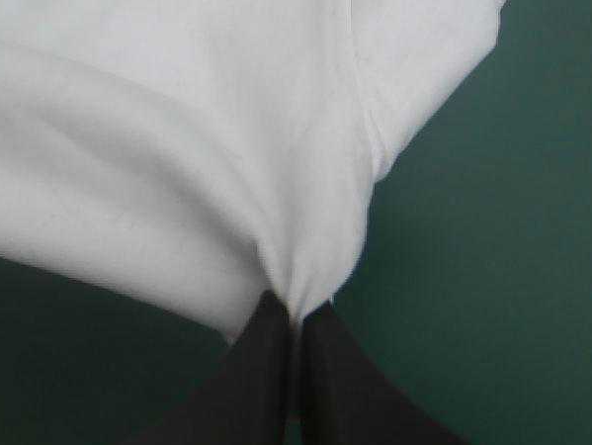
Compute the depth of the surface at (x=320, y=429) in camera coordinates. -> Maybe 67 mm.
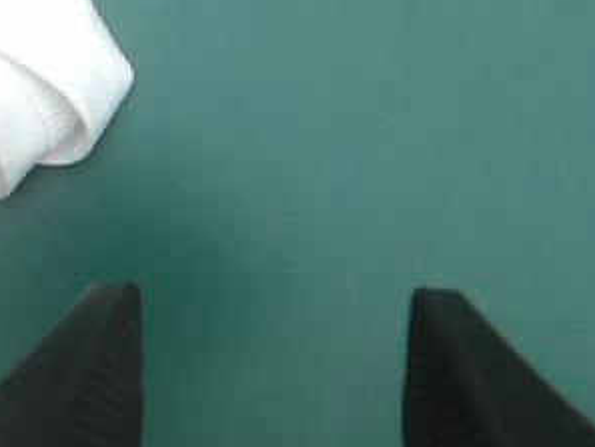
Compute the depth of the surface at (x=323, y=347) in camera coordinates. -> Maybe 287 mm.
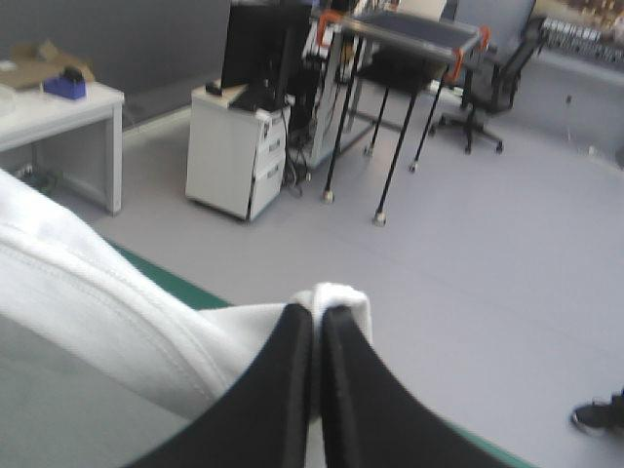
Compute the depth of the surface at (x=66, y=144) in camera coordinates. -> Maybe 2109 mm.
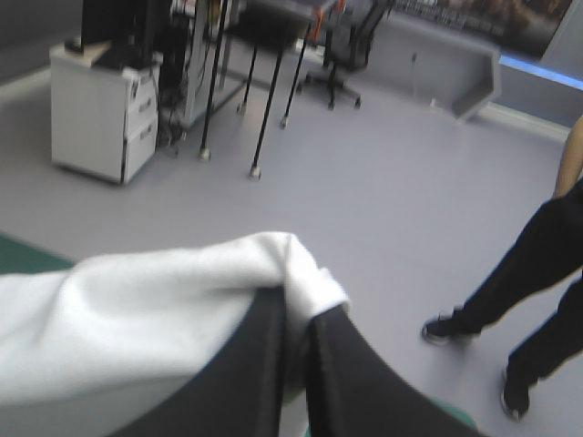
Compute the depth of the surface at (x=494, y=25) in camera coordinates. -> Maybe 3544 mm.
